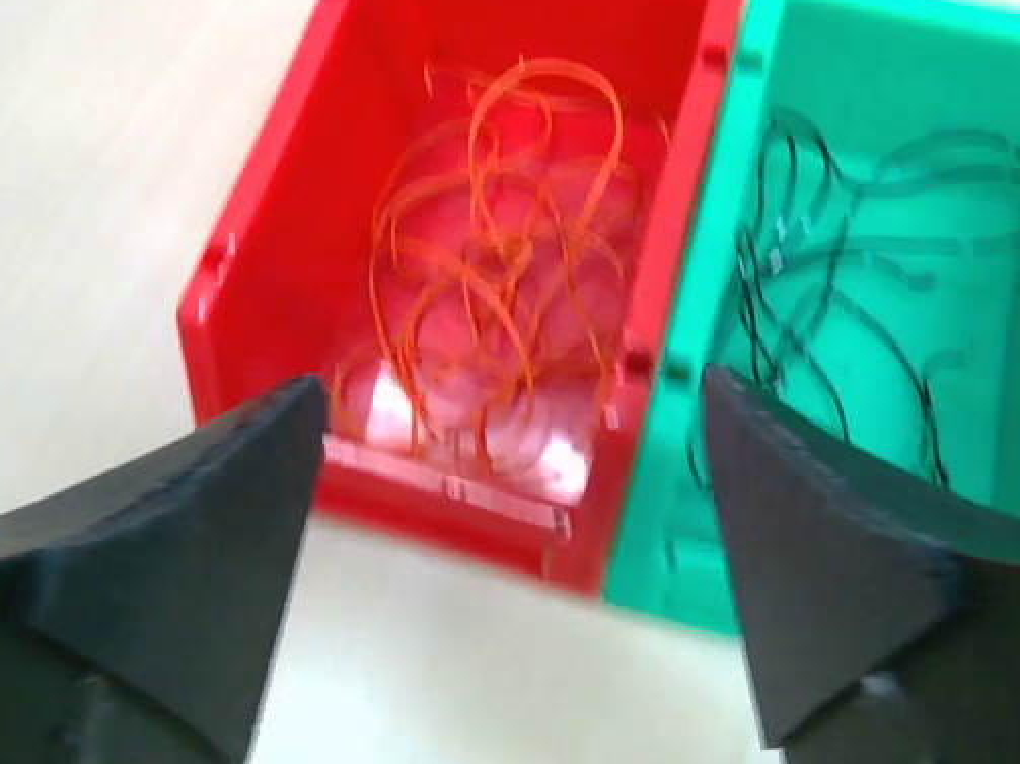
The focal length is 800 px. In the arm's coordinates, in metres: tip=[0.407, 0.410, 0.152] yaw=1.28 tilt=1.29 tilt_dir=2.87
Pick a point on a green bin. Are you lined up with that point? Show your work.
Green bin: at (941, 7)
Where the gripper would land, going straight down: (551, 496)
Error right in the picture ≈ 0.119 m
Error up in the picture ≈ 0.121 m
Picture right, in the arm's axes = (cos(yaw), sin(yaw)) = (cos(1.28), sin(1.28)) = (0.287, 0.958)
Picture up, in the arm's axes = (-sin(yaw), cos(yaw)) = (-0.958, 0.287)
Move = error right × picture right + error up × picture up = 0.119 × (0.287, 0.958) + 0.121 × (-0.958, 0.287) = (-0.082, 0.149) m
New position = tip + move = (0.407, 0.410) + (-0.082, 0.149) = (0.325, 0.559) m
Distance to move = √((-0.082)² + 0.149²) = 0.170 m
Lined up (within 0.02 m)? 0.170 ≥ 0.02, so no
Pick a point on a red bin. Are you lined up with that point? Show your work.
Red bin: at (274, 201)
Where the gripper would land, going straight down: (551, 496)
Error right in the picture ≈ -0.074 m
Error up in the picture ≈ 0.072 m
Picture right, in the arm's axes = (cos(yaw), sin(yaw)) = (cos(1.28), sin(1.28)) = (0.287, 0.958)
Picture up, in the arm's axes = (-sin(yaw), cos(yaw)) = (-0.958, 0.287)
Move = error right × picture right + error up × picture up = -0.074 × (0.287, 0.958) + 0.072 × (-0.958, 0.287) = (-0.090, -0.050) m
New position = tip + move = (0.407, 0.410) + (-0.090, -0.050) = (0.317, 0.360) m
Distance to move = √((-0.090)² + (-0.050)²) = 0.103 m
Lined up (within 0.02 m)? 0.103 ≥ 0.02, so no
